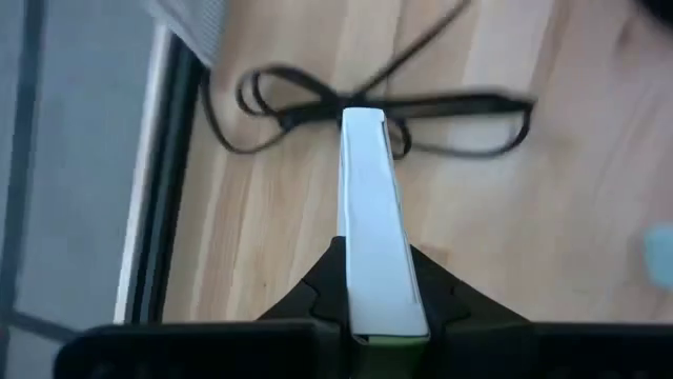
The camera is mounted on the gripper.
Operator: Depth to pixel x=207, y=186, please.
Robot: 10.2 inches
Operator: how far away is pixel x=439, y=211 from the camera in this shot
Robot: 9.3 inches
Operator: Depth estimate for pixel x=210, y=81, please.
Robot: 9.9 inches
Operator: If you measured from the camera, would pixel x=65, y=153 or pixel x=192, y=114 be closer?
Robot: pixel x=192, y=114
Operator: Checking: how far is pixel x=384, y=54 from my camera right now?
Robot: 9.1 inches
